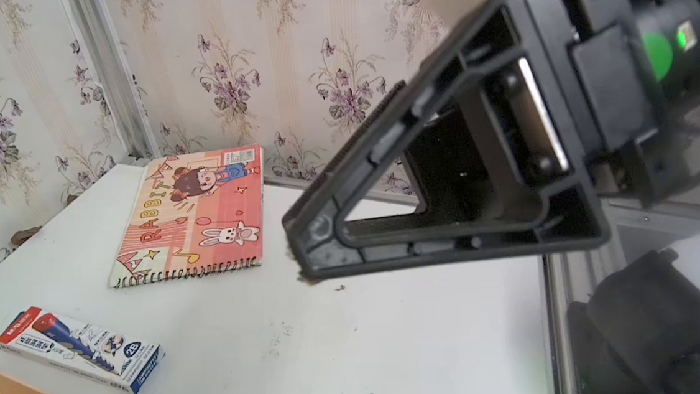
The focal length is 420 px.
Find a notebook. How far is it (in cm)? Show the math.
Location: (193, 231)
Edge pixels: (127, 224), (261, 206)
Size in pixels = sqrt((261 - 127)**2 + (224 - 206)**2) = 135 px
Real size ~ 19.1 cm
Depth = focal length * real size / size in pixels = 420 * 19.1 / 135 = 59.4 cm
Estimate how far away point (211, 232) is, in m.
0.584
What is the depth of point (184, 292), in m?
0.514
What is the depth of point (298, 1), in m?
0.601
